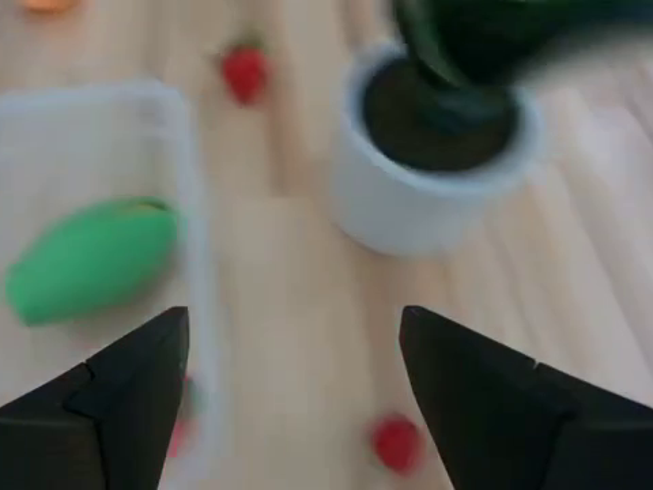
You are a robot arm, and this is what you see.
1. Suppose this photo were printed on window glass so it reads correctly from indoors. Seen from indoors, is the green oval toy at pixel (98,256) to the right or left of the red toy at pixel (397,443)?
left
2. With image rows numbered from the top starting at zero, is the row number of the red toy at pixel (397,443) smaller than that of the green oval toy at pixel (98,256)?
no
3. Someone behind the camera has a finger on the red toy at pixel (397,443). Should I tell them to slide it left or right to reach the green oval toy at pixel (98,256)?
left
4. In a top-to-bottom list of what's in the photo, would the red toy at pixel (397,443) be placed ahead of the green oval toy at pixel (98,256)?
no
